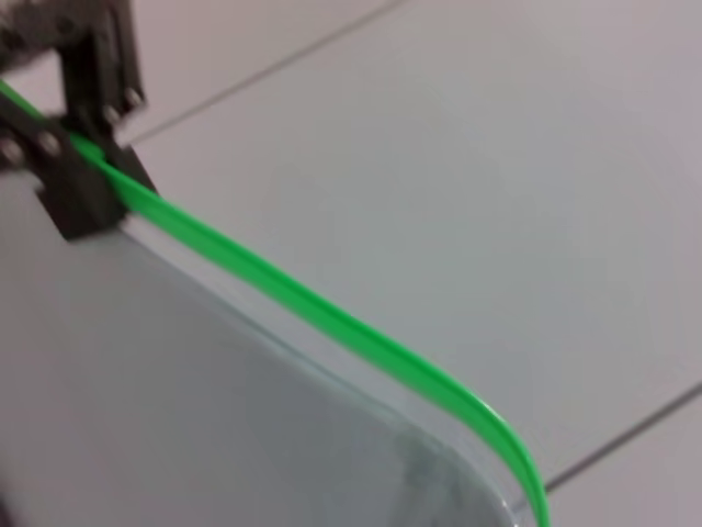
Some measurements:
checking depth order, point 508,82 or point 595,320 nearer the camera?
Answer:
point 595,320
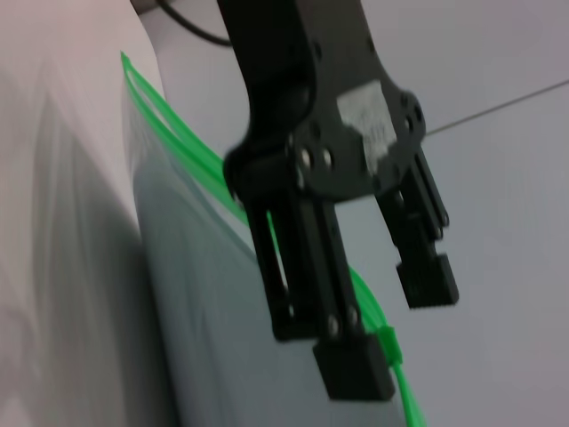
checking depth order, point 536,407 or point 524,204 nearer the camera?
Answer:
point 536,407
